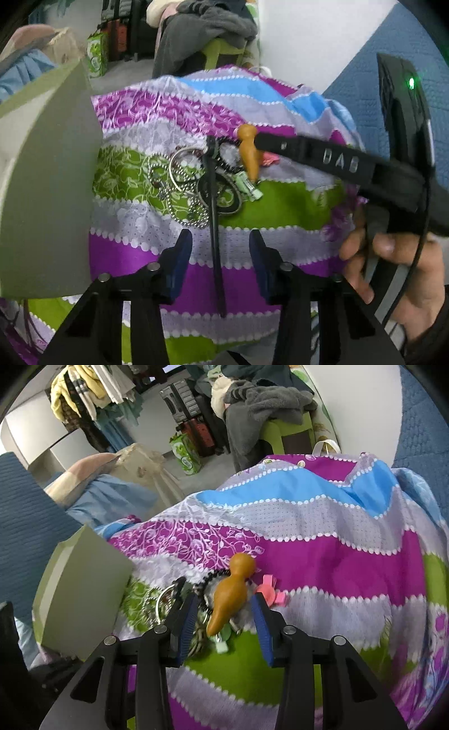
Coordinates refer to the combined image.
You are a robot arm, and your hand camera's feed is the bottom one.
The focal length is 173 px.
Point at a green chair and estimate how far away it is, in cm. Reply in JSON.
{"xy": [280, 430], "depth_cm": 43.2}
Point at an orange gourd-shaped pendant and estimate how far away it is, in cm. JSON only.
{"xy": [233, 589], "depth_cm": 15.5}
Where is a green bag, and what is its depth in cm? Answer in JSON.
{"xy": [187, 455], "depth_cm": 121.3}
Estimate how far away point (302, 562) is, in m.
0.165
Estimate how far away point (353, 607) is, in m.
0.126
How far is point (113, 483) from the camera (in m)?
0.499
